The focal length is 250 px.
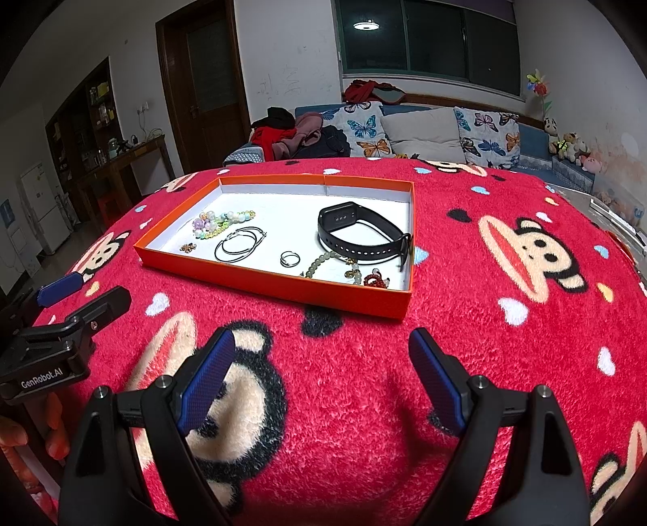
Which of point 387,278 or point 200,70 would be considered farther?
point 200,70

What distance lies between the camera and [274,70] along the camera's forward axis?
1519 millimetres

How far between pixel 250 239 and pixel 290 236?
0.045 m

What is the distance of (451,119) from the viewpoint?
54.68 inches

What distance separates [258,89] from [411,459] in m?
2.255

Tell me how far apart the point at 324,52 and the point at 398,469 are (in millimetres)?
2186

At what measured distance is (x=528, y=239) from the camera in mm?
228

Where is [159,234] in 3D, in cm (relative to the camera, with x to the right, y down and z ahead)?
(-21.5, -3.8, 27.1)

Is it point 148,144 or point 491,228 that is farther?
point 148,144

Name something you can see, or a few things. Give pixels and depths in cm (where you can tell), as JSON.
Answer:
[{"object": "small gold charm", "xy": [188, 247], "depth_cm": 26.6}, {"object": "red trinket", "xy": [376, 280], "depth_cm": 18.7}, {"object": "small ring", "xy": [289, 258]}, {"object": "orange tray", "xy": [279, 289], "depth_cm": 18.5}, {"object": "green bead bracelet", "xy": [330, 263]}, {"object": "pastel bead bracelet", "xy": [220, 223]}]

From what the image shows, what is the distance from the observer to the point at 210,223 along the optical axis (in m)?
0.291

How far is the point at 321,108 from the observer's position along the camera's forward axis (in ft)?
5.248

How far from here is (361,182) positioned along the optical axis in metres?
0.305

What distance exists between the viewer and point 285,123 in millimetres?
1383

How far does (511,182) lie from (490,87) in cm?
264.0

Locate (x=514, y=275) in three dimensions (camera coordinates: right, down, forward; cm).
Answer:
(18.7, 1.1, 19.2)

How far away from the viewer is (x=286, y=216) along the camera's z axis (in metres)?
0.295

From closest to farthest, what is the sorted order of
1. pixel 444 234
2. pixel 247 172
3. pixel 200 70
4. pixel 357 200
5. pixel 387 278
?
pixel 387 278 → pixel 444 234 → pixel 357 200 → pixel 247 172 → pixel 200 70
